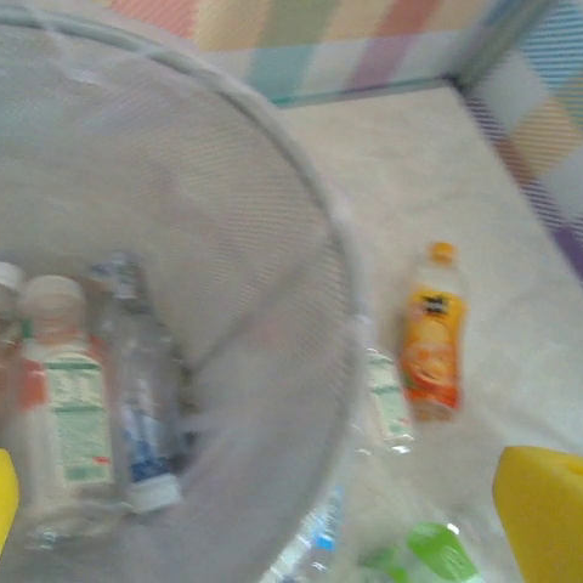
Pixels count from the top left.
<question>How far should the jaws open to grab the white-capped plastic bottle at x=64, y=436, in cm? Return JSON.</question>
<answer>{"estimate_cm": 5.2}</answer>
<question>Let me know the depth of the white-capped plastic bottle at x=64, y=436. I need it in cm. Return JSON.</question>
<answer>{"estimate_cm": 24.3}</answer>
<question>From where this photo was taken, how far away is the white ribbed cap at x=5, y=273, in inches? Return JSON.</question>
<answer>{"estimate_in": 13.8}</answer>
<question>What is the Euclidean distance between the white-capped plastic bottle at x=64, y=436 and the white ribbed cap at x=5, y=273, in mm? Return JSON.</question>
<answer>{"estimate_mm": 162}</answer>
